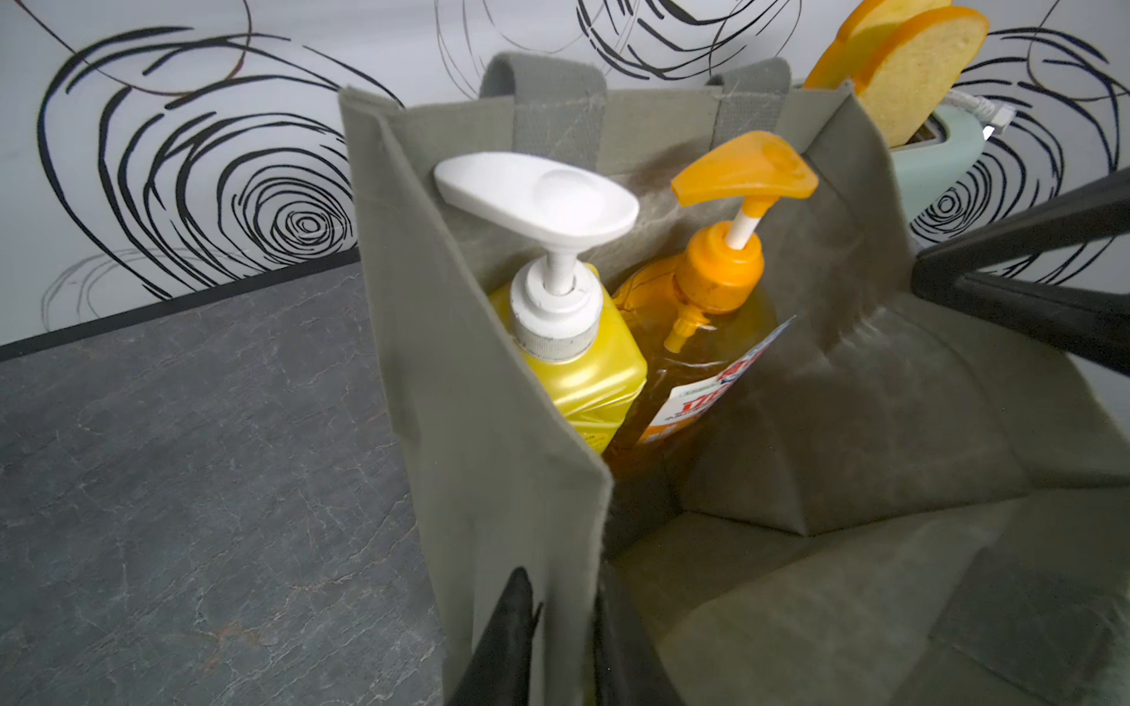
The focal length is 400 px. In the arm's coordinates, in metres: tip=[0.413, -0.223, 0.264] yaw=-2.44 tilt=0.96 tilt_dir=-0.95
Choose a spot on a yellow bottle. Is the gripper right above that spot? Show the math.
Yellow bottle: pixel (700, 317)
Spot straight below the gripper: (561, 580)
Gap right in the image ≈ 0.072 m
Gap up in the image ≈ 0.103 m
Image right, in the arm's axes = (cos(yaw), sin(yaw)) = (cos(-2.44), sin(-2.44)) = (-0.764, -0.645)
Image up, in the arm's axes = (-sin(yaw), cos(yaw)) = (0.645, -0.764)
Move = gap right × image right + gap up × image up = 0.072 × (-0.764, -0.645) + 0.103 × (0.645, -0.764) = (0.011, -0.125) m
Goal = tip + move = (0.413, -0.223) + (0.011, -0.125) = (0.424, -0.348) m
Length of the move = √(0.011² + (-0.125)²) = 0.125 m
Lined up (within 0.02 m)? 0.125 ≥ 0.02, so no
